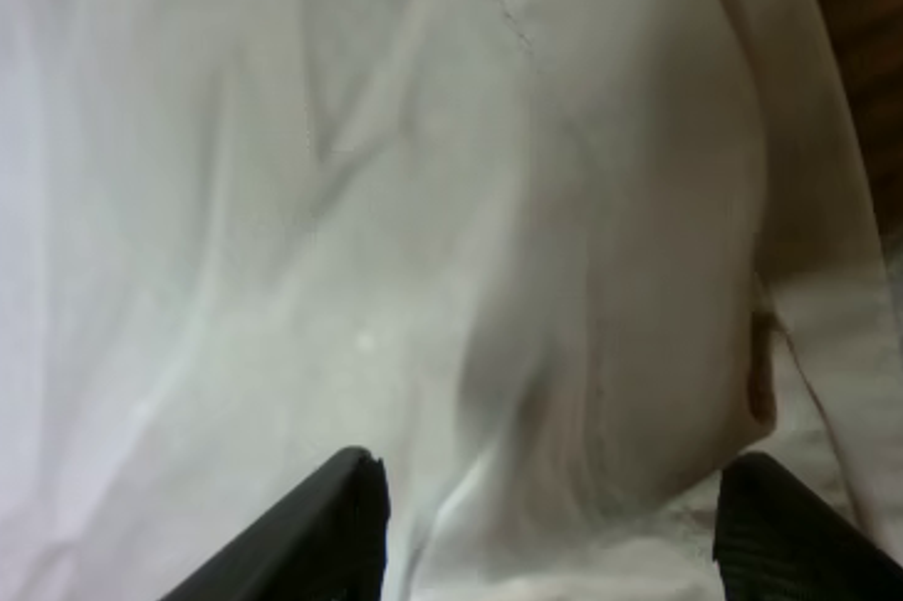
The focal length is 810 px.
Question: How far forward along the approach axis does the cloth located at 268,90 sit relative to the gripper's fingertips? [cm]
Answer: 5.8 cm

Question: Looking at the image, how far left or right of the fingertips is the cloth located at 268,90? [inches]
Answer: 1.9 in to the left

